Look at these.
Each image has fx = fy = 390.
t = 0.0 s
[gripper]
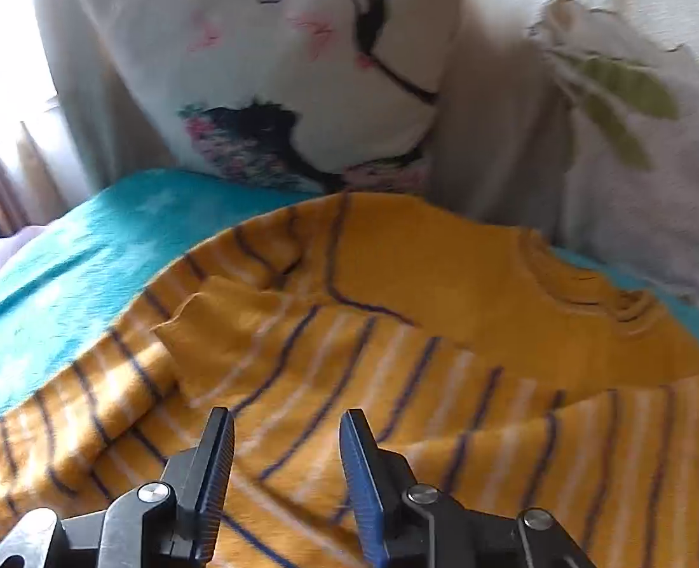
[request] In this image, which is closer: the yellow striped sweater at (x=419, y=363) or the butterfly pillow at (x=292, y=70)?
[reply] The yellow striped sweater.
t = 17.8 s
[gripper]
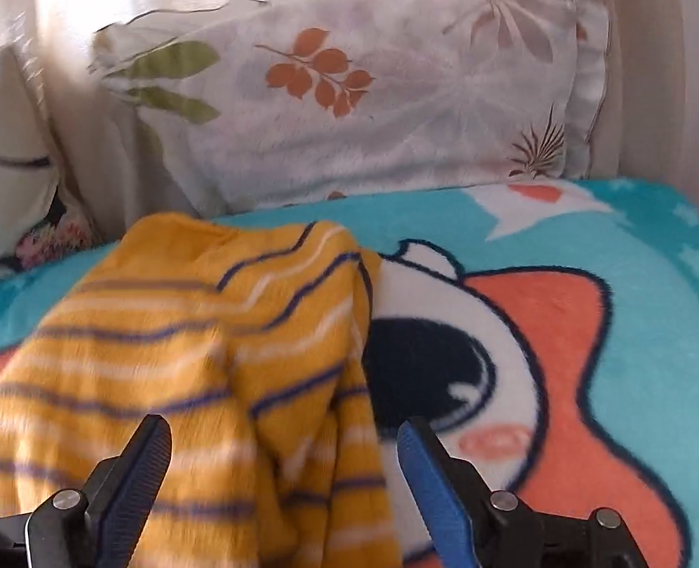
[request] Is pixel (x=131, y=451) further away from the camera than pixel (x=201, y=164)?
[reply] No.
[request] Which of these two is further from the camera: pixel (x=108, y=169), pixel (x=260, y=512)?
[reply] Pixel (x=108, y=169).
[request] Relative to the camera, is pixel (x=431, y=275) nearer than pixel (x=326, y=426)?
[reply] No.
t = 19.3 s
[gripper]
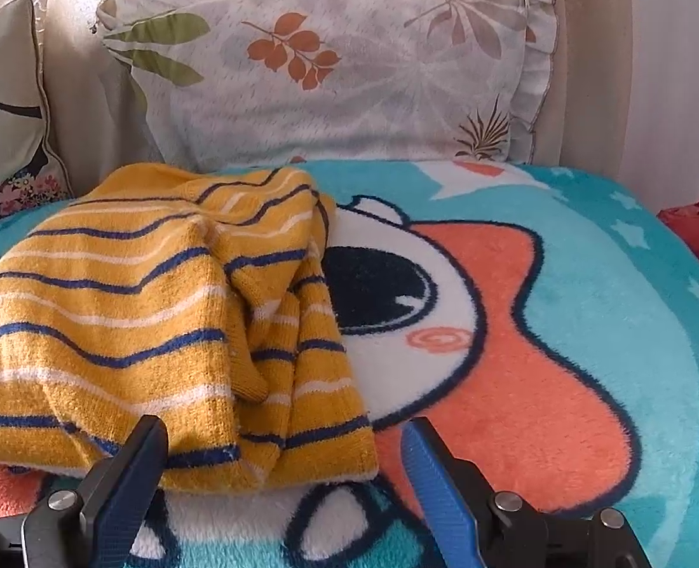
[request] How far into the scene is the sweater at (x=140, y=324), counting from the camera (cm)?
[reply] 14.0 cm.
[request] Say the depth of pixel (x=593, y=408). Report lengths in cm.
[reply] 18.1 cm.
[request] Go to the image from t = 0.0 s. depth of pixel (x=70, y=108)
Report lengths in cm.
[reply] 41.4 cm.
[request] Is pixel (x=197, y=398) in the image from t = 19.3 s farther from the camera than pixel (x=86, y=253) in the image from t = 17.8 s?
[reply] No.
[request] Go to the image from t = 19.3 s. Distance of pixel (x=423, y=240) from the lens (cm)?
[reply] 29.8 cm.
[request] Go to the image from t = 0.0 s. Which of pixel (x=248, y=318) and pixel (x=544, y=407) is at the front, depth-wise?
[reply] Pixel (x=544, y=407).
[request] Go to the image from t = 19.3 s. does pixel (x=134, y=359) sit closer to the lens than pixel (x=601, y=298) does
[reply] Yes.
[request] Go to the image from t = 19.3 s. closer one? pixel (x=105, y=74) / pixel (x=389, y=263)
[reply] Pixel (x=389, y=263).
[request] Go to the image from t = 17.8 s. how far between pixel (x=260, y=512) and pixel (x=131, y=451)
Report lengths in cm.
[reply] 5.3 cm.
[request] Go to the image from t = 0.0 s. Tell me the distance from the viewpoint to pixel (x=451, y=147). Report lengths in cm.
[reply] 37.3 cm.
